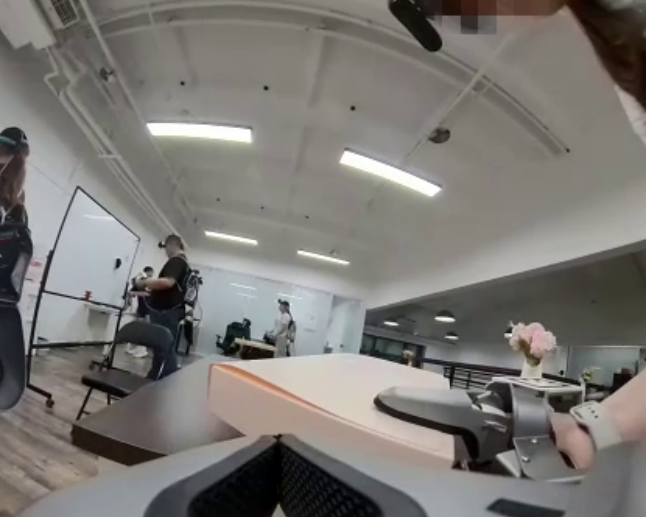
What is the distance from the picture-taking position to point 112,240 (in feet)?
6.199

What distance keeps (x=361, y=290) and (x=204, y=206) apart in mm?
4620

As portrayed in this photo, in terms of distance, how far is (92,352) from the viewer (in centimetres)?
234.8

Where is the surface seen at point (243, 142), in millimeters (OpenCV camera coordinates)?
(-1183, -1896, 3576)

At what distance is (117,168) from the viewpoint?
2693mm

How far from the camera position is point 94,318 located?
2.716 meters

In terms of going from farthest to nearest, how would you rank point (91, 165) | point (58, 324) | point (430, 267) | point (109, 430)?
1. point (430, 267)
2. point (91, 165)
3. point (58, 324)
4. point (109, 430)

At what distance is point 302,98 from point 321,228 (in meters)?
3.352

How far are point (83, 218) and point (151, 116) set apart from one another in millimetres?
2399

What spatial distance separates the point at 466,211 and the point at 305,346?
4.458 m

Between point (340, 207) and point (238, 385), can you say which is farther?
point (340, 207)

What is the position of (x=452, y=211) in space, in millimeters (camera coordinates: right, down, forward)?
(2367, -931, 4291)

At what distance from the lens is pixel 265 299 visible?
222.12 inches

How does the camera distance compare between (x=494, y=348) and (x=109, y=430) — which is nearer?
(x=109, y=430)

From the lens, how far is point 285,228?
19.696 ft

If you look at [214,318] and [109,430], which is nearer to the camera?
[109,430]

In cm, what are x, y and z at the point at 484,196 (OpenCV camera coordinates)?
(264.6, -109.2, 368.4)

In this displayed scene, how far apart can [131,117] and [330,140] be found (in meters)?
2.974

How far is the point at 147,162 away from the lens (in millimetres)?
3651

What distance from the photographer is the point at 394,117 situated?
2.913 m

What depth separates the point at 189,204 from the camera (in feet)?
15.027

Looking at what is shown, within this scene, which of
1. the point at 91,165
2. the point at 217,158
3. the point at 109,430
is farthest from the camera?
the point at 217,158

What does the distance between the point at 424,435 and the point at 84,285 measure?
8.625 feet
